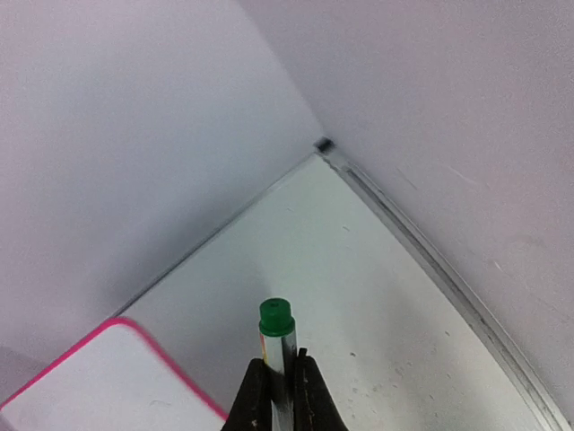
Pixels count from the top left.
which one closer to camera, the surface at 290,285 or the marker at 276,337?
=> the marker at 276,337
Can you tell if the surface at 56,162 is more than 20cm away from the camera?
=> yep
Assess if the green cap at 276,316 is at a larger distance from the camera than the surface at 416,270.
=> nope
